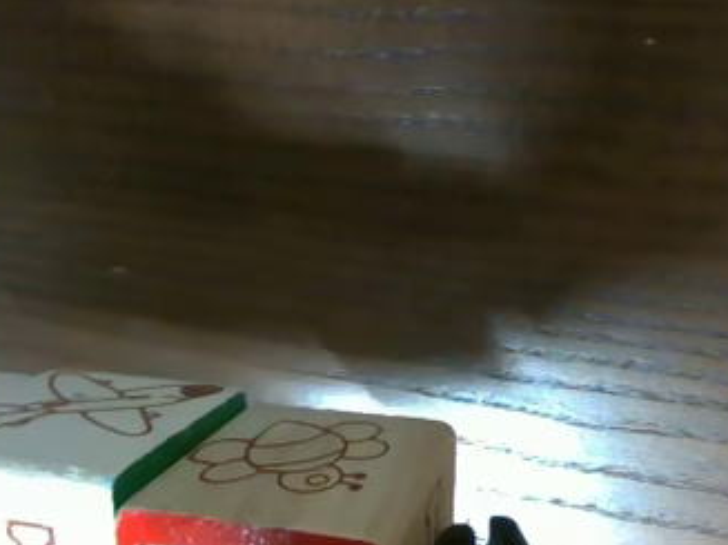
**Question:** How far back from the lens is point (85,141)? A rough figure will do.
**Answer:** 5 inches

**Question:** How far back from the lens is point (156,357)? A rough figure will do.
**Answer:** 6 inches

**Question:** How far back from the lens is point (70,105)? A rough figure will do.
**Answer:** 5 inches

**Question:** How far back from the lens is point (622,34)? A rough figure will do.
**Answer:** 4 inches

